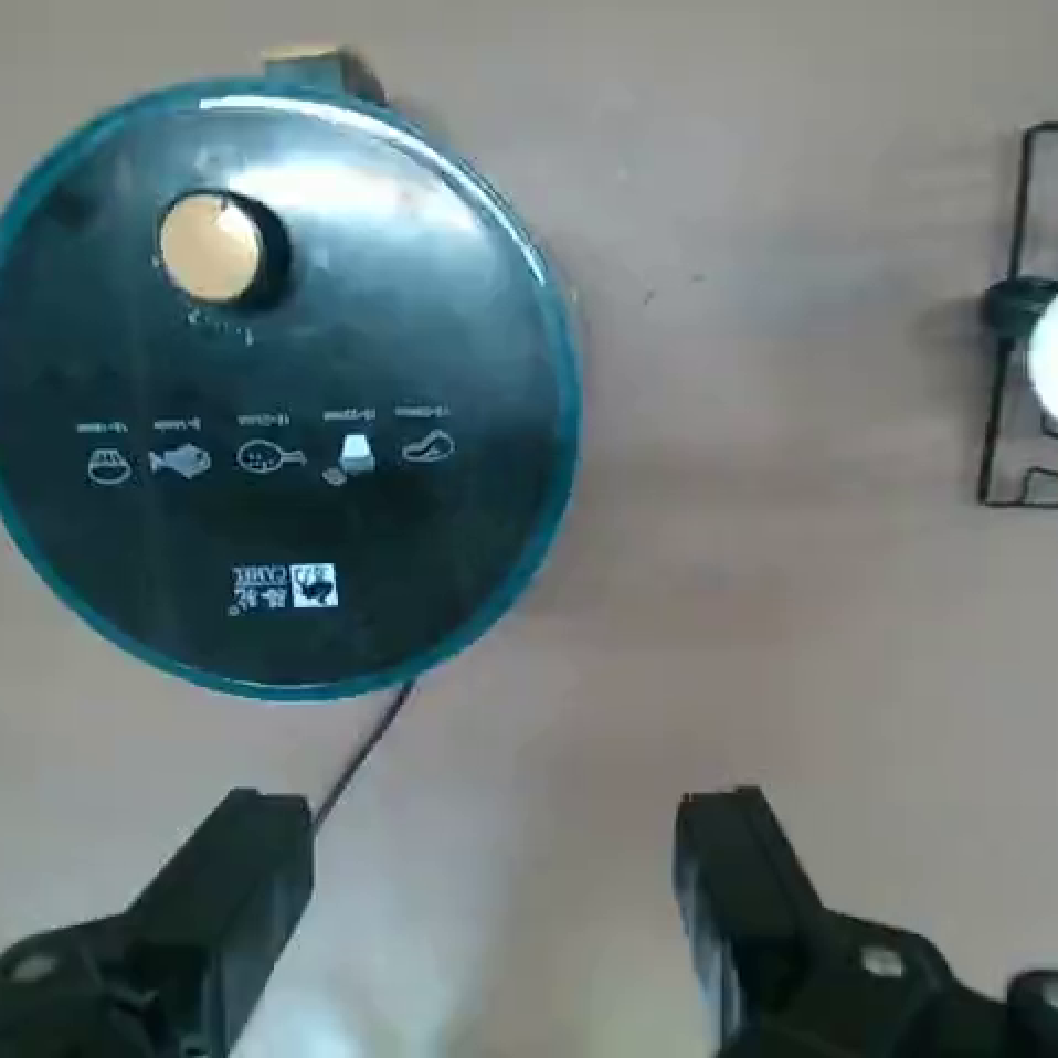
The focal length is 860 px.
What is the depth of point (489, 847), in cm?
62.2
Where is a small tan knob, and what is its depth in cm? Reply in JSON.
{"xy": [219, 246], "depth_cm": 25.3}
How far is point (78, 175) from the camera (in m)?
0.268
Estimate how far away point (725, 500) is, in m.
0.555
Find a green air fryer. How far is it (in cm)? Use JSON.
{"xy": [272, 385], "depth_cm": 28.3}
